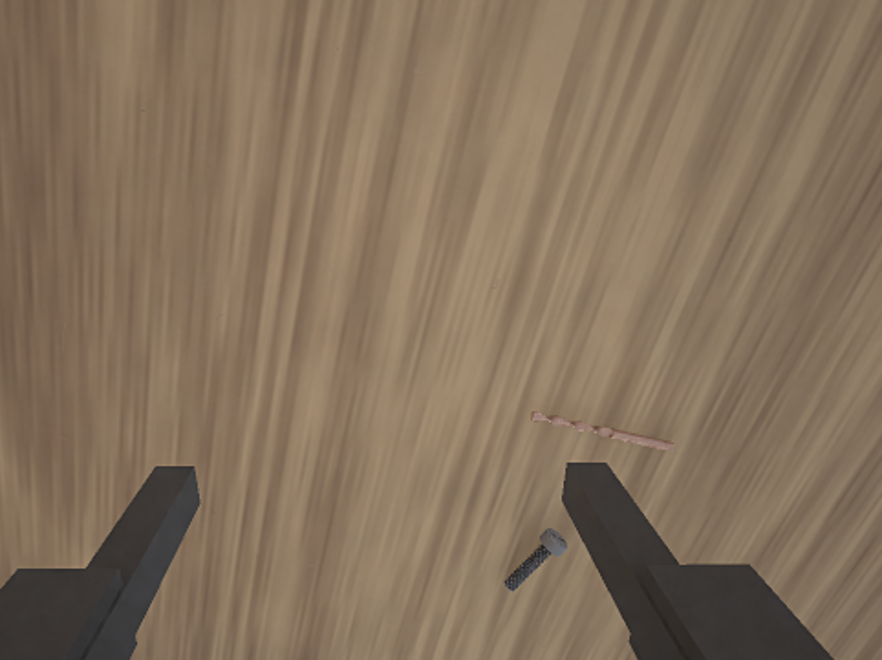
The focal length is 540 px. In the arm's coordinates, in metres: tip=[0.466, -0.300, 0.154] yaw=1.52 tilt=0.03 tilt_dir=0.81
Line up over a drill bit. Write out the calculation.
Drill bit: at (608, 432)
Where the gripper would land: (376, 390)
Offset right in the image ≈ 0.095 m
Offset up in the image ≈ -0.019 m
Image right, in the arm's axes = (cos(yaw), sin(yaw)) = (cos(1.52), sin(1.52)) = (0.051, 0.999)
Image up, in the arm's axes = (-sin(yaw), cos(yaw)) = (-0.999, 0.051)
Move = offset right × image right + offset up × image up = 0.095 × (0.051, 0.999) + (-0.019) × (-0.999, 0.051) = (0.024, 0.094) m
Goal = tip + move = (0.466, -0.300) + (0.024, 0.094) = (0.490, -0.206) m
Length of the move = √(0.024² + 0.094²) = 0.097 m
Lined up before the move (within 0.02 m)? 0.097 ≥ 0.02, so no
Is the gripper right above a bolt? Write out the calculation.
Bolt: at (537, 556)
Where the gripper would land: (376, 390)
Offset right in the image ≈ 0.071 m
Offset up in the image ≈ -0.080 m
Image right, in the arm's axes = (cos(yaw), sin(yaw)) = (cos(1.52), sin(1.52)) = (0.051, 0.999)
Image up, in the arm's axes = (-sin(yaw), cos(yaw)) = (-0.999, 0.051)
Move = offset right × image right + offset up × image up = 0.071 × (0.051, 0.999) + (-0.080) × (-0.999, 0.051) = (0.084, 0.067) m
Goal = tip + move = (0.466, -0.300) + (0.084, 0.067) = (0.550, -0.233) m
Length of the move = √(0.084² + 0.067²) = 0.107 m
Lined up (within 0.02 m)? 0.107 ≥ 0.02, so no
